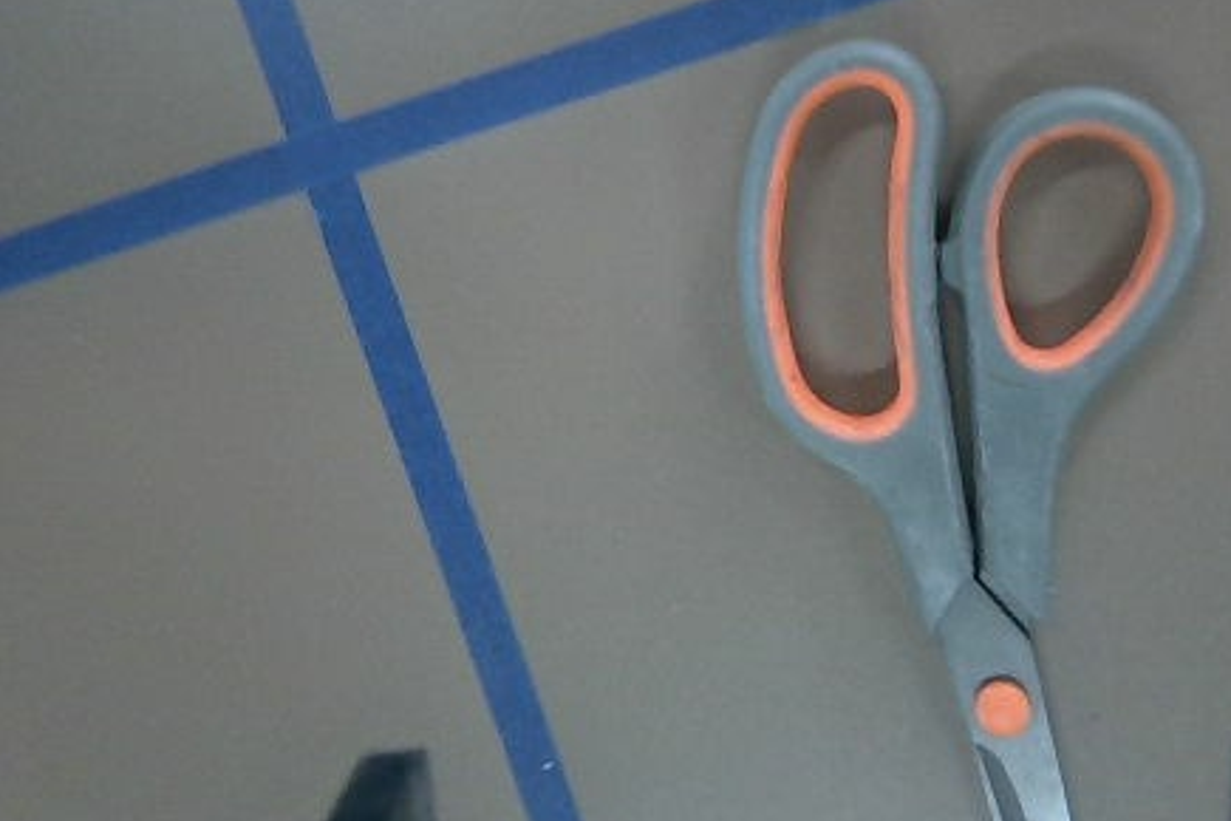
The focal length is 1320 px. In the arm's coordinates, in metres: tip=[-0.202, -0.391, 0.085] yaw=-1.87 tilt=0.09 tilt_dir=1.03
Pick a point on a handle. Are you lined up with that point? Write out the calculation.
Handle: at (895, 448)
Going straight down, the gripper lands at: (837, 577)
Offset right in the image ≈ 0.011 m
Offset up in the image ≈ 0.026 m
Image right, in the arm's axes = (cos(yaw), sin(yaw)) = (cos(-1.87), sin(-1.87)) = (-0.295, -0.956)
Image up, in the arm's axes = (-sin(yaw), cos(yaw)) = (0.956, -0.295)
Move = offset right × image right + offset up × image up = 0.011 × (-0.295, -0.956) + 0.026 × (0.956, -0.295) = (0.022, -0.018) m
Goal = tip + move = (-0.202, -0.391) + (0.022, -0.018) = (-0.180, -0.409) m
Length of the move = √(0.022² + (-0.018)²) = 0.028 m
Lined up (within 0.02 m)? 0.028 ≥ 0.02, so no
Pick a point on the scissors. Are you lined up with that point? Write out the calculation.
Scissors: at (977, 553)
Going straight down, the gripper lands at: (837, 577)
Offset right in the image ≈ 0.025 m
Offset up in the image ≈ 0.006 m
Image right, in the arm's axes = (cos(yaw), sin(yaw)) = (cos(-1.87), sin(-1.87)) = (-0.295, -0.956)
Image up, in the arm's axes = (-sin(yaw), cos(yaw)) = (0.956, -0.295)
Move = offset right × image right + offset up × image up = 0.025 × (-0.295, -0.956) + 0.006 × (0.956, -0.295) = (-0.002, -0.026) m
Goal = tip + move = (-0.202, -0.391) + (-0.002, -0.026) = (-0.204, -0.417) m
Length of the move = √((-0.002)² + (-0.026)²) = 0.026 m
Lined up (within 0.02 m)? 0.026 ≥ 0.02, so no
